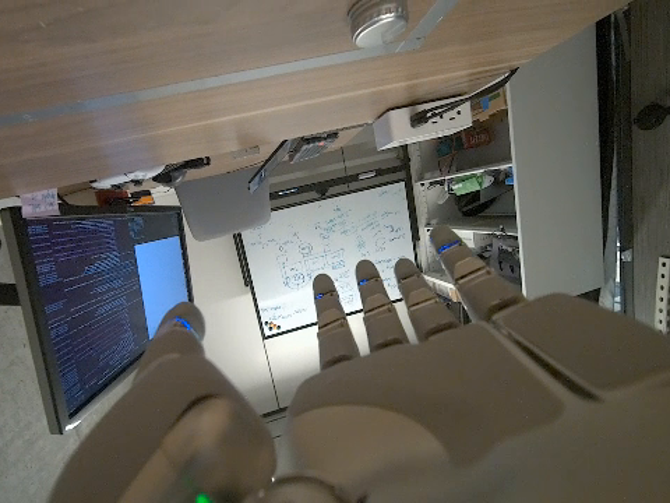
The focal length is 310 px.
[request] Tell me which of point (574, 250) and point (351, 232) sits nearer to the lens. Return JSON.
[reply] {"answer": "point (574, 250)"}
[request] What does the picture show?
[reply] A grey robot hand reaches into a sideways-looking office or lab scene with a wooden desk, a monitor showing text, a whiteboard covered in writing and cluttered shelves.
[request] Which is nearer in depth, the small round silvery bottle cap at (378, 21) or point (655, 207)? Return JSON.
[reply] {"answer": "small round silvery bottle cap at (378, 21)"}
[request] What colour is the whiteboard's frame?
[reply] The whiteboard's frame is black.
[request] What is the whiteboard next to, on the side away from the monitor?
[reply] Open shelves full of items
